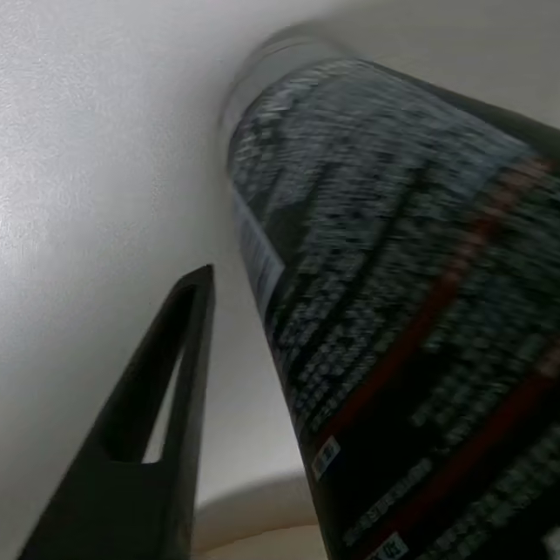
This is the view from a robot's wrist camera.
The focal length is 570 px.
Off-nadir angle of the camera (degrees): 24
